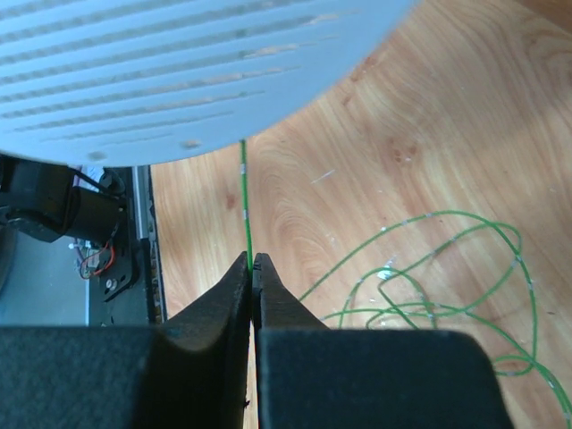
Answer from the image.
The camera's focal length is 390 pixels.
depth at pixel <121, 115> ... 10 cm.
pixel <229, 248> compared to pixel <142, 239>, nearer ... Pixel <229, 248>.
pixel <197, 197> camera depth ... 41 cm.
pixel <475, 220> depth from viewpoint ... 23 cm.
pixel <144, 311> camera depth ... 41 cm.
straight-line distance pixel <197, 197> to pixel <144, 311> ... 14 cm.
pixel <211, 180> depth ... 40 cm.
